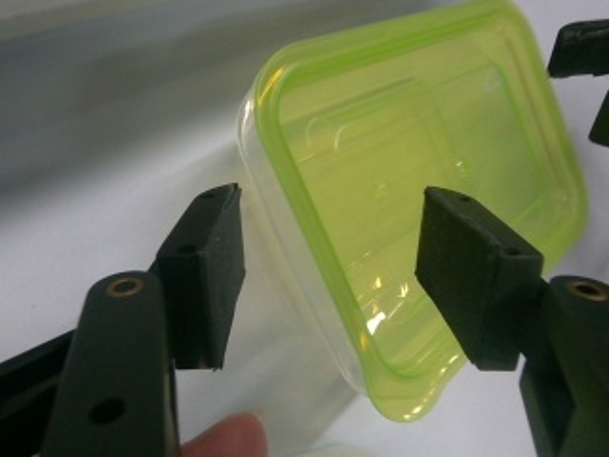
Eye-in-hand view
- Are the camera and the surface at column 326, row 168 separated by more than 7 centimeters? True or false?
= true
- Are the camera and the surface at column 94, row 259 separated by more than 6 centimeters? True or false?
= true
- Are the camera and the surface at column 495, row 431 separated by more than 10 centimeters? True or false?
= true
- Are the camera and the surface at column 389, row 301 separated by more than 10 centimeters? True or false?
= true
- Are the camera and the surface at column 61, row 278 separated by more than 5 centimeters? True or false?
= true
